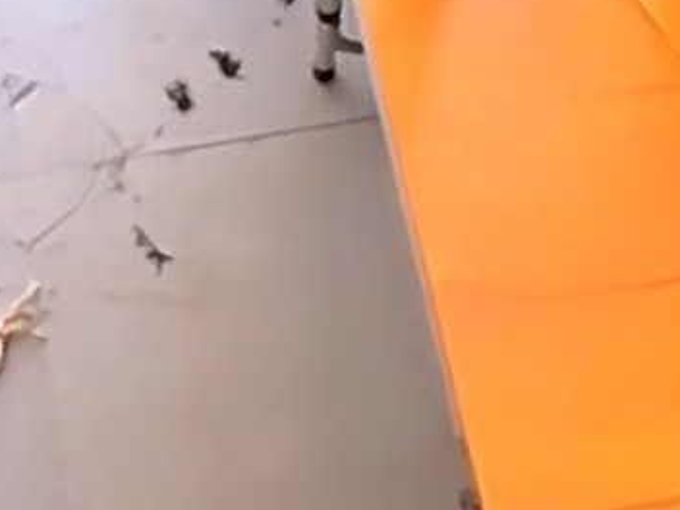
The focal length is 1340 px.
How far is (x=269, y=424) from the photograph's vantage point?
1299mm

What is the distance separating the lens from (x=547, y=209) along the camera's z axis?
82.4cm

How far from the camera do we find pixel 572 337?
790 mm

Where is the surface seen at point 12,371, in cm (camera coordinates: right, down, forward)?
(-32.1, 11.5, 131.5)

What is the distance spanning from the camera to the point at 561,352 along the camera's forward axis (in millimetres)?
785

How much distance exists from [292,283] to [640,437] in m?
0.61

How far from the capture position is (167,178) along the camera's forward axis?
137.6 centimetres

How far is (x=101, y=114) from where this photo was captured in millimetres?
1389

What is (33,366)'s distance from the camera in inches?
51.83

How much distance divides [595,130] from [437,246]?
13.2 centimetres

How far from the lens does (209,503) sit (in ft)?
4.23

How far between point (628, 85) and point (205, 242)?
0.60 meters

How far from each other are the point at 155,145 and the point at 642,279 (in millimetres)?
694

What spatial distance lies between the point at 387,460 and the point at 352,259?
20.3 centimetres

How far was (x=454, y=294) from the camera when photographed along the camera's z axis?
2.613ft

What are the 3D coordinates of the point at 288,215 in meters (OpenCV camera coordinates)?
(-0.052, -0.040, 1.361)

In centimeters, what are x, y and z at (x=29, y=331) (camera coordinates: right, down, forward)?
(-30.7, 7.5, 132.4)
